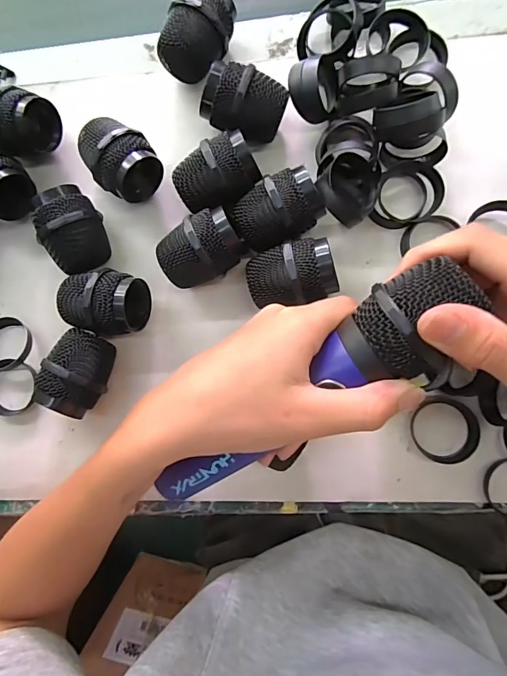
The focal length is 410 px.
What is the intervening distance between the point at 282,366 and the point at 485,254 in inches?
4.11

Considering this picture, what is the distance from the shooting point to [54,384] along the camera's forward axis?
27.2 centimetres

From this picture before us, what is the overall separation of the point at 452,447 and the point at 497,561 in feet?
0.77

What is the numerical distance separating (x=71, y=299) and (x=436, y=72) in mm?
293

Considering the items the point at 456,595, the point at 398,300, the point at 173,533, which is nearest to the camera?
the point at 398,300

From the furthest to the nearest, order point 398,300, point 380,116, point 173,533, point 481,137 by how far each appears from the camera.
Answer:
point 173,533, point 481,137, point 380,116, point 398,300

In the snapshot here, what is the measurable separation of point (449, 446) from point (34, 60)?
45.8cm

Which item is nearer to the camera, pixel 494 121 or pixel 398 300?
pixel 398 300

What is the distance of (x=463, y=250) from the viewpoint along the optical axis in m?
0.20

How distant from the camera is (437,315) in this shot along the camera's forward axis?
0.564 feet

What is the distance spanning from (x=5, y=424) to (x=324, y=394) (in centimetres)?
26.5

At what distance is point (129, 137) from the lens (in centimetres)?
28.5

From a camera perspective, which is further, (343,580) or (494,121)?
(343,580)

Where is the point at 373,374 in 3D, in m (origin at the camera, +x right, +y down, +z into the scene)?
(0.057, 0.017, 0.200)

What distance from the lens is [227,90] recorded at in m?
0.28

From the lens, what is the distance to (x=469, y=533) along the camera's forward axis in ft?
1.49

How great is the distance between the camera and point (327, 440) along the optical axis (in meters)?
0.30

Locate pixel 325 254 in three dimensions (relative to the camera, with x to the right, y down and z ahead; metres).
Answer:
(0.046, -0.055, 0.269)

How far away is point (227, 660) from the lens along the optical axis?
0.29 m

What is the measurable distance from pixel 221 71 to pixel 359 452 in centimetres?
28.4

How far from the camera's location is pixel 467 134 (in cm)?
31.8

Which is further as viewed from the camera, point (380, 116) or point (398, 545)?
point (398, 545)

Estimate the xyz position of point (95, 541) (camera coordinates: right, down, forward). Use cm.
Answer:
(-9.6, 12.3, 24.5)
